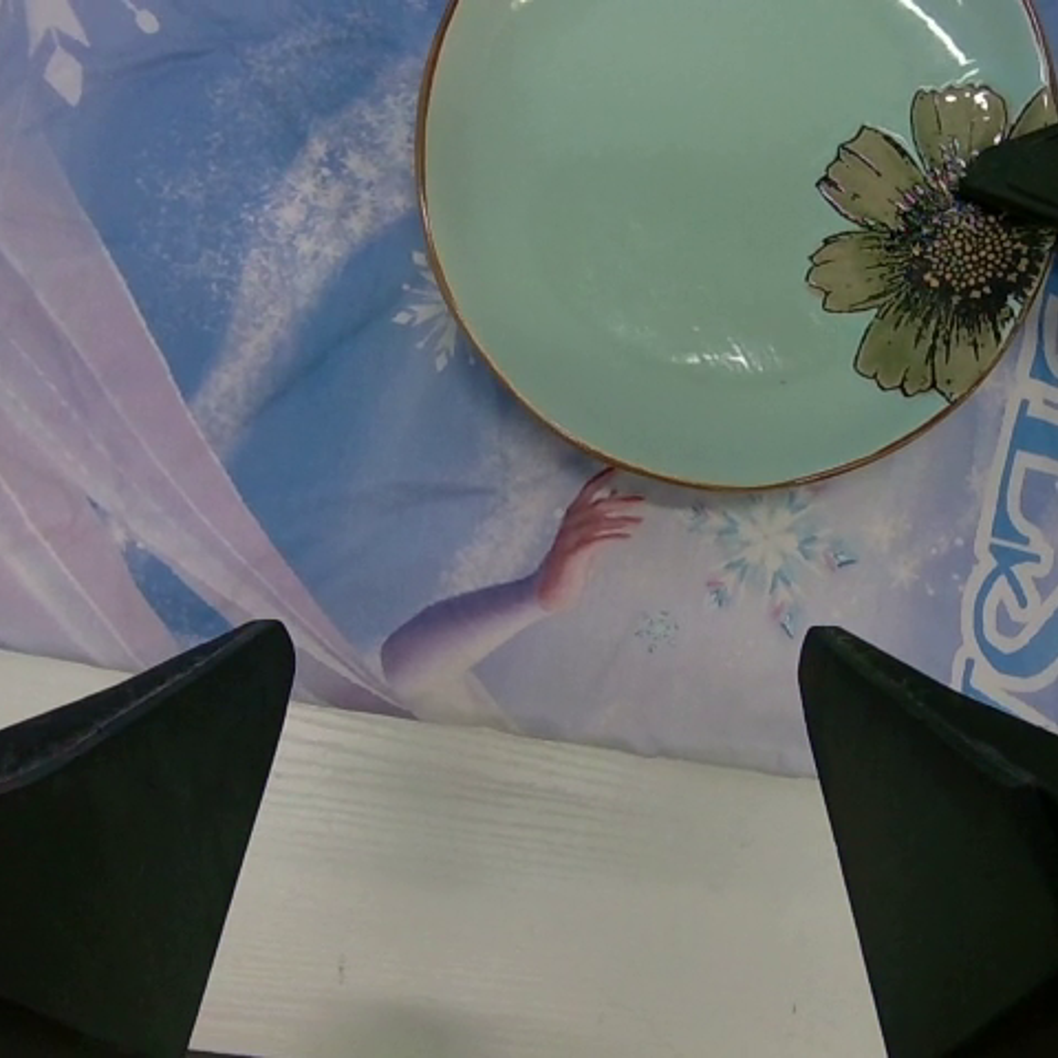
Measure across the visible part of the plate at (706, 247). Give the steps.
Physical span ≈ 19.5 cm
Opposite edges: (430, 244), (1048, 244)
Apparent span = 1048 - 430 = 618 px
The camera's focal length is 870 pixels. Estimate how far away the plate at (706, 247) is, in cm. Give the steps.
Distance from the camera = focal length · physical span / apparent span = 870 · 19.5 / 618 = 27.5 cm
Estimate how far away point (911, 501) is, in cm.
31.0
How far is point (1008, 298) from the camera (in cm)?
27.2
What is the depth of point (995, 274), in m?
0.275
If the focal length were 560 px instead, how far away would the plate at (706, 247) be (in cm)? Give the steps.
Distance from the camera = focal length · physical span / apparent span = 560 · 19.5 / 618 = 17.7 cm
